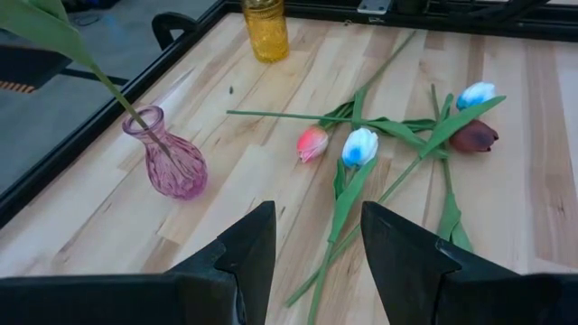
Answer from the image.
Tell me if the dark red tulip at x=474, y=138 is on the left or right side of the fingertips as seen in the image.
right
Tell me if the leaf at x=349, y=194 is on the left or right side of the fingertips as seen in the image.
right
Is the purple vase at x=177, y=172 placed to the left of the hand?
yes
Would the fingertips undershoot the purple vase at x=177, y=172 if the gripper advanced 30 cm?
no
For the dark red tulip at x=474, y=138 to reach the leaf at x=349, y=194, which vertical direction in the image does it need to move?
down
